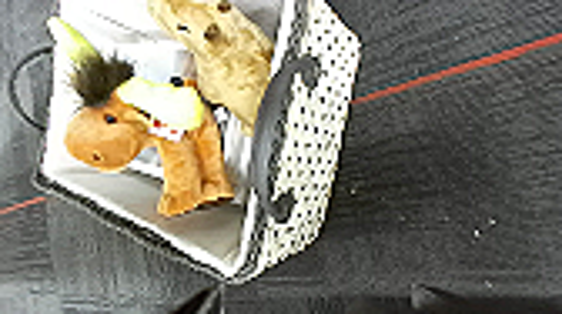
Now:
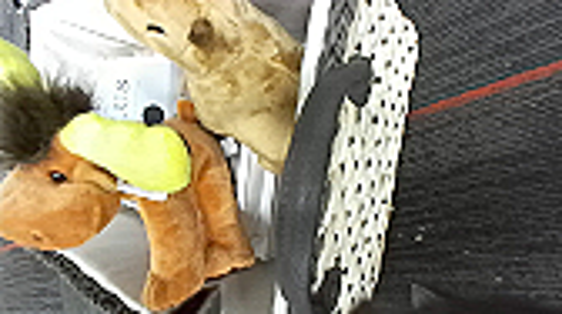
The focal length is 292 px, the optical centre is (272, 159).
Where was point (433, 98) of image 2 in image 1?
[368, 90]
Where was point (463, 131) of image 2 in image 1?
[386, 115]
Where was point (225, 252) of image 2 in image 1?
[215, 186]
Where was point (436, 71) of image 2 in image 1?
[372, 71]
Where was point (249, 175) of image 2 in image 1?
[233, 138]
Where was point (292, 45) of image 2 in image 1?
[268, 45]
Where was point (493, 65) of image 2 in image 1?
[408, 69]
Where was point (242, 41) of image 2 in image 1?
[236, 40]
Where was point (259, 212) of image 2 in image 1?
[238, 167]
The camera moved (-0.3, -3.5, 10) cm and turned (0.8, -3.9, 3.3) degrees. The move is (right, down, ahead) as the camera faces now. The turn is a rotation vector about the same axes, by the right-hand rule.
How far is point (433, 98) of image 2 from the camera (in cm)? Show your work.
In image 1: (368, 90)
Lens distortion: small
Corrected for the turn = (368, 90) rotated by (-0.8, 3.9, -3.3) degrees = (386, 87)
Shift in x = 386 - 433 = -47 px
Pixels from centre = 386 - 272 = 114 px
Depth = (focal length · move right - pixels from centre · move ahead) / shift = (292 · (-0.3) - 114 · 10) / (-47) = (-87.6 - 1140) / (-47) = -1227.6 / (-47) = 26.1 cm
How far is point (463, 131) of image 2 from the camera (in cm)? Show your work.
In image 1: (386, 115)
Lens distortion: small
Corrected for the turn = (386, 115) rotated by (-0.8, 3.9, -3.3) degrees = (407, 111)
Shift in x = 407 - 463 = -56 px
Pixels from centre = 407 - 272 = 135 px
Depth = (focal length · move right - pixels from centre · move ahead) / shift = (292 · (-0.3) - 135 · 10) / (-56) = (-87.6 - 1350) / (-56) = -1437.6 / (-56) = 25.7 cm
